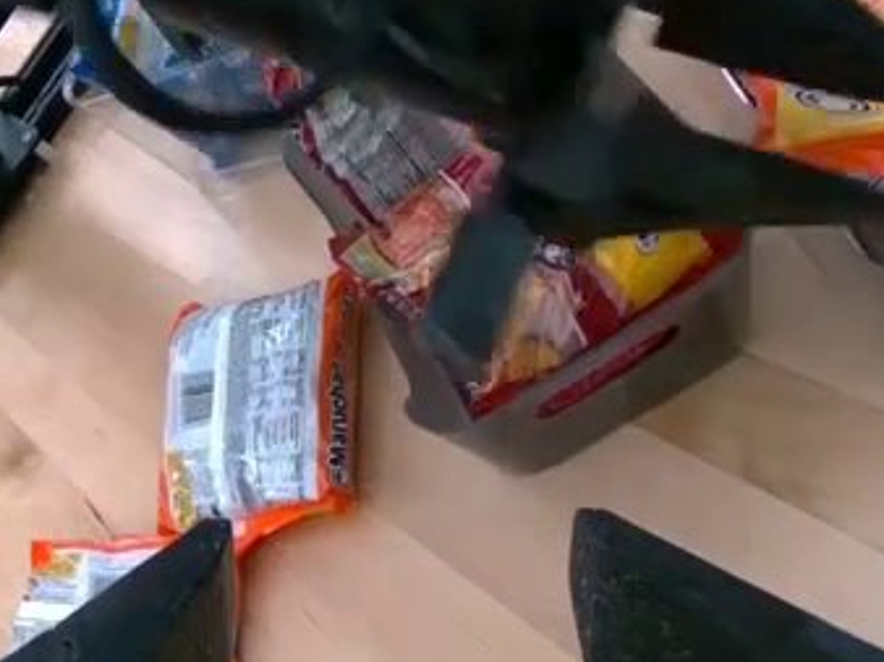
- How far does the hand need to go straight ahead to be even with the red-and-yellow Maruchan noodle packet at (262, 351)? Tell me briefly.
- Around 314 millimeters forward.
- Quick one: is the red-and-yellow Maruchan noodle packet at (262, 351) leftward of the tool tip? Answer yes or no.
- Yes.
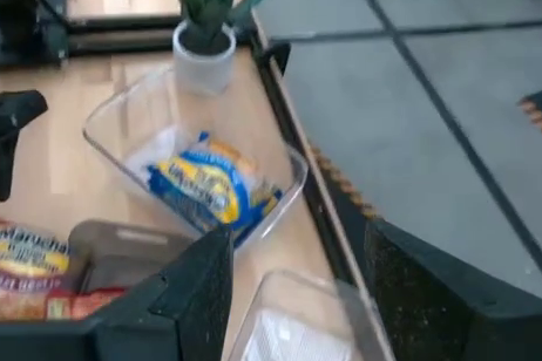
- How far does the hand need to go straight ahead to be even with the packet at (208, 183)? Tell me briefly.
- Around 317 millimeters forward.
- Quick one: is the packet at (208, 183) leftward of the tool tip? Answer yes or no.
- Yes.
